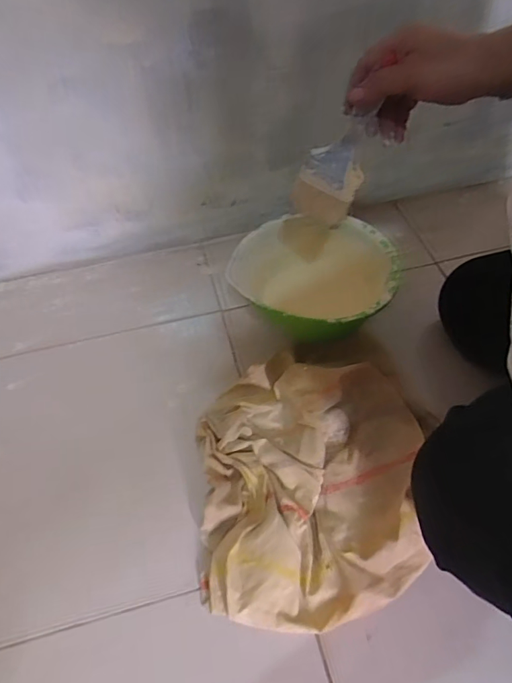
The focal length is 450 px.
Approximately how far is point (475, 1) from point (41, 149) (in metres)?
0.687

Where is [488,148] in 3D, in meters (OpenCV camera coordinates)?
(0.482, -0.401, 0.931)

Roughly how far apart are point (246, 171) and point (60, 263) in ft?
1.246

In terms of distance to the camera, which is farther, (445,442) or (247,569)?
(247,569)

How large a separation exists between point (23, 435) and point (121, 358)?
0.178 m

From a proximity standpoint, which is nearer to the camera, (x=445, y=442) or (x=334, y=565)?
(x=445, y=442)

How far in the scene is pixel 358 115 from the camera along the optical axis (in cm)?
45.2

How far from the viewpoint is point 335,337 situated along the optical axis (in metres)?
0.712

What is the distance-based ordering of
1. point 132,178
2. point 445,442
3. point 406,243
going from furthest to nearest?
1. point 406,243
2. point 132,178
3. point 445,442

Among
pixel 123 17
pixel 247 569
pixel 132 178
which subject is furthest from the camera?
pixel 132 178

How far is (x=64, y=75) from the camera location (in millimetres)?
598

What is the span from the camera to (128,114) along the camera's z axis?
66.9 centimetres

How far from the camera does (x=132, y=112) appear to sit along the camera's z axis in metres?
0.668

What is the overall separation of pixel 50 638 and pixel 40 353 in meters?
0.403

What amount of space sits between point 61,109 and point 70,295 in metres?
0.299

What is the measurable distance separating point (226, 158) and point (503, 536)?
679 millimetres

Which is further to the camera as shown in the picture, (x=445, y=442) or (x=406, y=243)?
(x=406, y=243)

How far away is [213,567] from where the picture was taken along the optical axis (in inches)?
20.34

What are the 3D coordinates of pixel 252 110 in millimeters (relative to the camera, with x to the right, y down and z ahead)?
(-6, -369, 717)

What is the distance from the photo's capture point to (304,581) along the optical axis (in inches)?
20.20

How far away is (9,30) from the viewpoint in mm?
541

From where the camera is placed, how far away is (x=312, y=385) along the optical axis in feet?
2.047

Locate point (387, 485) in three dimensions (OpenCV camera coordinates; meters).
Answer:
(0.164, 0.180, 0.558)
